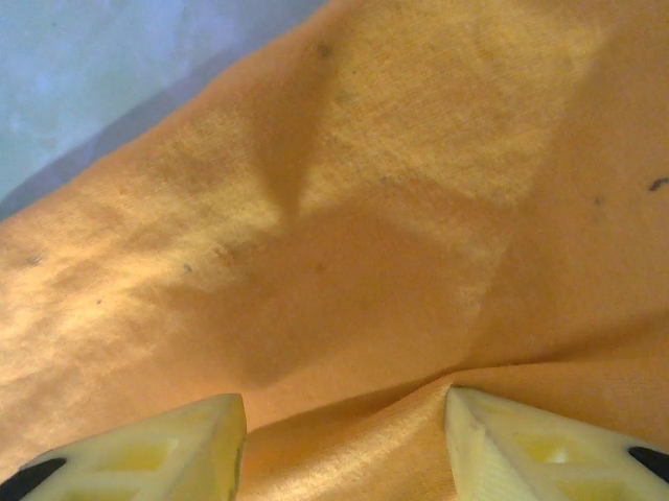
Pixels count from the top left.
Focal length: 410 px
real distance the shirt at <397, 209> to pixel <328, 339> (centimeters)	3.4
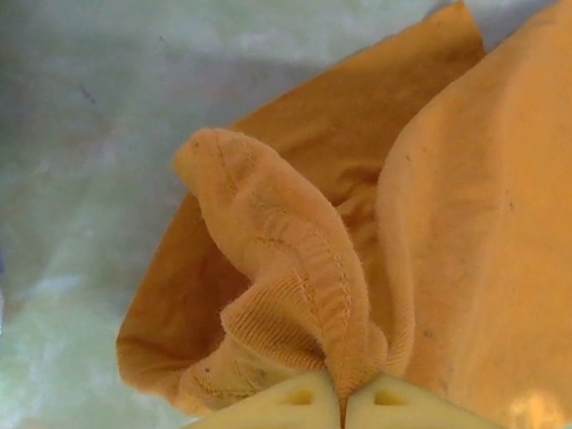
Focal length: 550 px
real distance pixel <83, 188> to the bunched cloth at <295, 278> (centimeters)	18.0
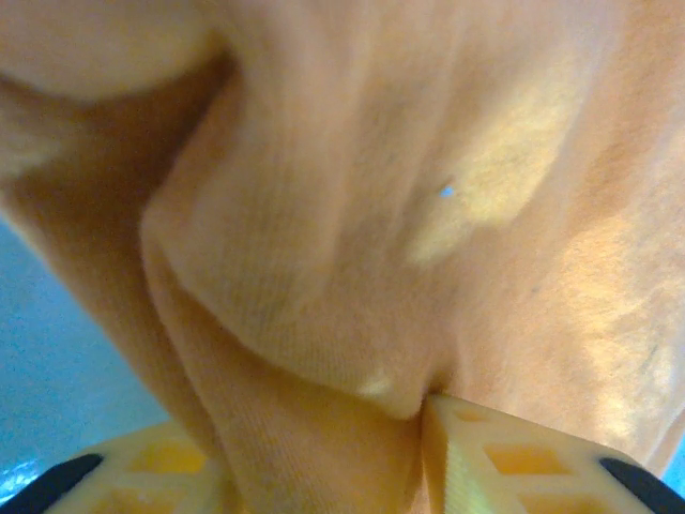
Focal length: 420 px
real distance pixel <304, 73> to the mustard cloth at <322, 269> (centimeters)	3.1
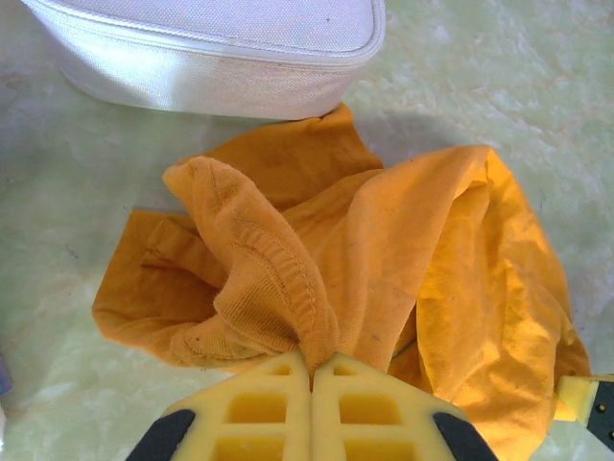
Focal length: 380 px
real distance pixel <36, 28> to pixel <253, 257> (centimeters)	28.6
